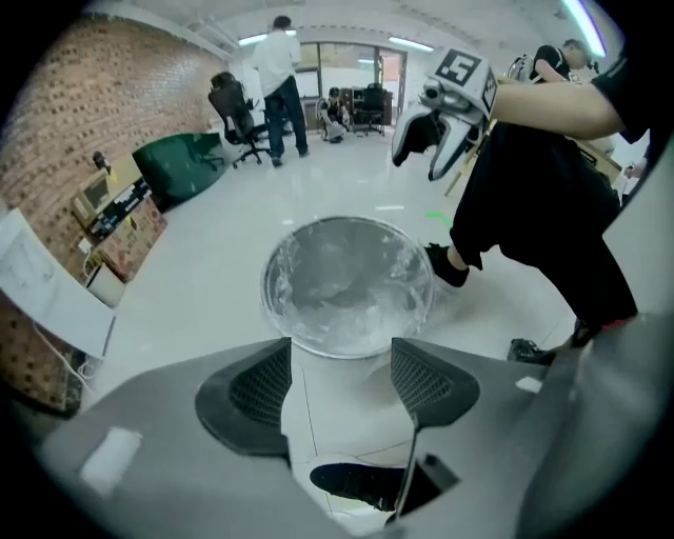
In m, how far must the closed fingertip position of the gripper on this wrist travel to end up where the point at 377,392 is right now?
0.373

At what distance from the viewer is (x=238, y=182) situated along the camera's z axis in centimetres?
129.5

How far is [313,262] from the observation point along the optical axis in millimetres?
277

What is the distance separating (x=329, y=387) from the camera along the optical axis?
1.157ft

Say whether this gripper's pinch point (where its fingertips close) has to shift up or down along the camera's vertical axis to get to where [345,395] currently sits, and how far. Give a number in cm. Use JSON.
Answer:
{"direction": "down", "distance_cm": 28.5}

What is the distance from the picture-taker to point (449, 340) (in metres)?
0.406

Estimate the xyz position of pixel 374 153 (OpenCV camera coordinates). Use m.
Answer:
(0.433, -1.381, 1.727)

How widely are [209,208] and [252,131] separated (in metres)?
1.140

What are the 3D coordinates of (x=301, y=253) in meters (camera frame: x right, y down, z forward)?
(-0.066, -0.018, 0.272)

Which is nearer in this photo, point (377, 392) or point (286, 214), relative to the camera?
point (377, 392)

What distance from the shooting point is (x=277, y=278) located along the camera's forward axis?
234mm

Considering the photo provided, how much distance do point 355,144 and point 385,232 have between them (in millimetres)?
2509

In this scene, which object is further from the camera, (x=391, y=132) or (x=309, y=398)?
(x=391, y=132)

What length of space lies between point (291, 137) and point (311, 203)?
3.233 meters

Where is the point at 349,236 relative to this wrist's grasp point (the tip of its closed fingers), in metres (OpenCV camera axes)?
(0.010, -0.106, 0.190)

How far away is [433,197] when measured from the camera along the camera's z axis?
3.220 ft

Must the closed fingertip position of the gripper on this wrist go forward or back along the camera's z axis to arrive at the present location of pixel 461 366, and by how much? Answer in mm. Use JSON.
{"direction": "back", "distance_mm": 65}

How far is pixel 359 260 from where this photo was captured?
29.2 cm

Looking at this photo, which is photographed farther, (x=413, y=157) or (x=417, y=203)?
(x=413, y=157)

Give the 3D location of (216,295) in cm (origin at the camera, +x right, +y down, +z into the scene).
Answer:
(-49.0, 12.6, 53.5)

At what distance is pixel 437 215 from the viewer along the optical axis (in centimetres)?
83.5

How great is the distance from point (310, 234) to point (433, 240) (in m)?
0.654

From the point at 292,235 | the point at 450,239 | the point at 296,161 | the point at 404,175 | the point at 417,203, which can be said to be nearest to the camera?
the point at 292,235

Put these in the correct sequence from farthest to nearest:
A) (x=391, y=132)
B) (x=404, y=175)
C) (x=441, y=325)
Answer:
1. (x=391, y=132)
2. (x=404, y=175)
3. (x=441, y=325)

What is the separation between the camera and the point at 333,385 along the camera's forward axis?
0.356 m

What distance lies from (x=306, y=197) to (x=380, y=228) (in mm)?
832

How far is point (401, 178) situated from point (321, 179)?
66.1 centimetres
